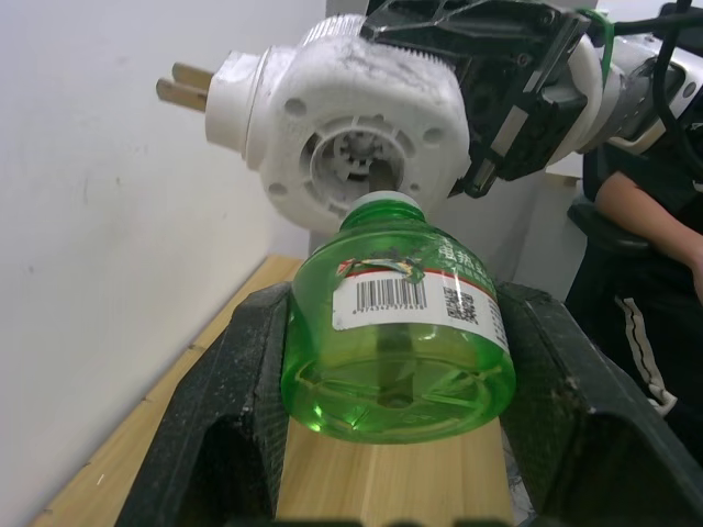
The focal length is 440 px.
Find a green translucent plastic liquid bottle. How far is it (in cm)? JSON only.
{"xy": [397, 359], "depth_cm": 6.4}
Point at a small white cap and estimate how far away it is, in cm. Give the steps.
Location: (233, 85)
Edge pixels: (222, 145), (239, 53)
Apparent size = √((239 − 222)² + (145 − 53)²) = 94 px
Real size ≈ 2.3 cm
Depth = focal length × real size / apparent size = 440 × 2.3 / 94 = 10.8 cm
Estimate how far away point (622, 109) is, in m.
0.202
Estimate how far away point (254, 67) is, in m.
0.108
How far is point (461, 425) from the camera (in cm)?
8.3
